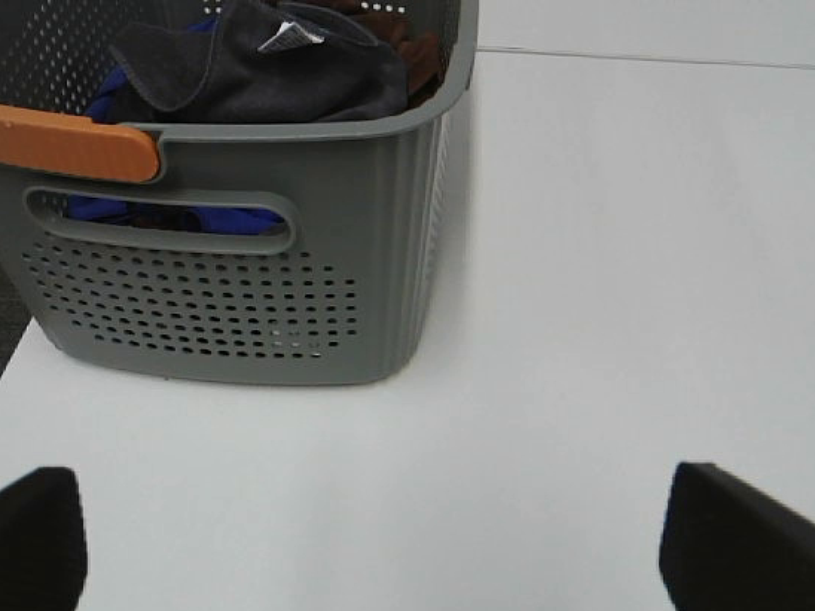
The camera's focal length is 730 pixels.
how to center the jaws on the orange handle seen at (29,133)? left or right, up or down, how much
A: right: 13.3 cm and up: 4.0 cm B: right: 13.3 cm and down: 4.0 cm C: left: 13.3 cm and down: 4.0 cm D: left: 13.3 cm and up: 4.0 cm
D: left: 13.3 cm and up: 4.0 cm
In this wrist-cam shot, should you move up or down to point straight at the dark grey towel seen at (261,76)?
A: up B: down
A: up
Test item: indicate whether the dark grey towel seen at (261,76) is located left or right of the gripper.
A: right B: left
B: left
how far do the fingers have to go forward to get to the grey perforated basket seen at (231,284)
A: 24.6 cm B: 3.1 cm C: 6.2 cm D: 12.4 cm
A: 24.6 cm
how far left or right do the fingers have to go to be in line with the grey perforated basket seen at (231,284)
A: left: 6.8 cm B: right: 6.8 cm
A: left: 6.8 cm
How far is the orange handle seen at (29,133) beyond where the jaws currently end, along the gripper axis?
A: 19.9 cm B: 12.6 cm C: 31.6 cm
A: 19.9 cm
